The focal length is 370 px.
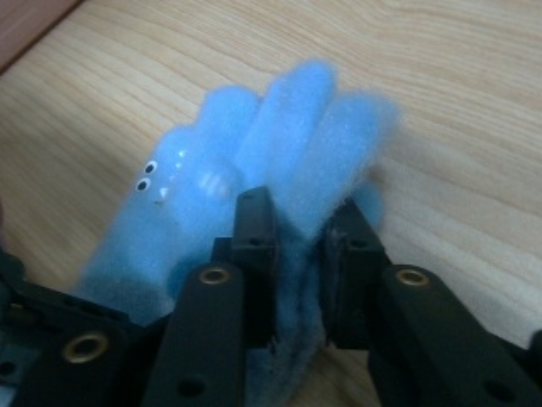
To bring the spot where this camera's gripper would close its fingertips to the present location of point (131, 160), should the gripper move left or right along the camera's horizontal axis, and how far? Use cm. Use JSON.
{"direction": "left", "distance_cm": 5.9}

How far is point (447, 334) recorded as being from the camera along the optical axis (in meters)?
0.055

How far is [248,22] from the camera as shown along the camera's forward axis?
161 mm

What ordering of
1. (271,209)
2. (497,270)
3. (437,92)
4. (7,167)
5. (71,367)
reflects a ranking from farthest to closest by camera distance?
(7,167)
(437,92)
(497,270)
(271,209)
(71,367)

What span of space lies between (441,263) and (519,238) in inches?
0.88

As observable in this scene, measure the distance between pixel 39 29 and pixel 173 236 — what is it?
0.519 ft

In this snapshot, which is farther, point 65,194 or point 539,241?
point 65,194

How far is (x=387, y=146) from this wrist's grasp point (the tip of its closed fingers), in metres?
0.044

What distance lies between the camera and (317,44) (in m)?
0.148

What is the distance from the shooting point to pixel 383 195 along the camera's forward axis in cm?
11.8

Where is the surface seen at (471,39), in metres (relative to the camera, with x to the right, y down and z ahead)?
(0.072, -0.059, 0.135)

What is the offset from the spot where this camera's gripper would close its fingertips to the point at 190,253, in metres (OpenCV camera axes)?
(-0.024, 0.006, -0.019)

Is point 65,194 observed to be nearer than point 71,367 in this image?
No

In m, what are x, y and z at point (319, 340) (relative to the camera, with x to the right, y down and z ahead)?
(0.012, 0.034, 0.091)

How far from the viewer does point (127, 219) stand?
0.337 ft

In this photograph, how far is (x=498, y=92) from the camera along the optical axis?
0.125m

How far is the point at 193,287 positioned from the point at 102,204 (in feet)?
0.292

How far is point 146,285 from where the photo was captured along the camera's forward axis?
0.094 metres

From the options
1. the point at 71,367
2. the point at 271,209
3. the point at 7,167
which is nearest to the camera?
the point at 71,367

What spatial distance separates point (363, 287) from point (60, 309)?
0.059 m

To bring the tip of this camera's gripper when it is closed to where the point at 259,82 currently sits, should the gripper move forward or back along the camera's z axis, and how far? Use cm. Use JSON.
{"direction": "forward", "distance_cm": 3.3}

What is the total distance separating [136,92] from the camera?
0.514 ft

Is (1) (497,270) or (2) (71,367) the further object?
(1) (497,270)

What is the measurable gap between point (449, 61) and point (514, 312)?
0.283 ft

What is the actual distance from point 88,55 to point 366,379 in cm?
18.0

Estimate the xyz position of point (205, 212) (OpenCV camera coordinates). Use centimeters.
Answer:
(-1.7, 0.2, 9.5)

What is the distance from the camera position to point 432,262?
0.107 meters
